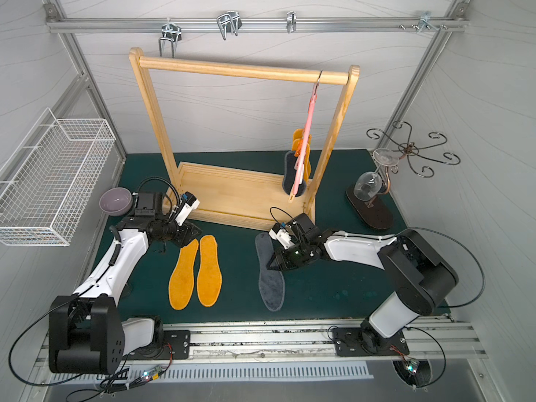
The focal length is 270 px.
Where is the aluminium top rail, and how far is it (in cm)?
(58, 21), 78.5 cm
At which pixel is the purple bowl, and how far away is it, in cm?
(114, 202), 102.5 cm
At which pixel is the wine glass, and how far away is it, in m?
(367, 187), 0.870 m
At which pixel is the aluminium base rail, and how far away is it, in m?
(284, 344), 0.766 m
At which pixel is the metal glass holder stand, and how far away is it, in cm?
(377, 212), 102.6 cm
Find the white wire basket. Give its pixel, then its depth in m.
(61, 180), 0.726 m
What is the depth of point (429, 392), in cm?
68.8
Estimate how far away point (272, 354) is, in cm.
74.4
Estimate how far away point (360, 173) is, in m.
0.849
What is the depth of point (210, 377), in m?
0.706
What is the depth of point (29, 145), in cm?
69.8
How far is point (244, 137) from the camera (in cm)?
121.3
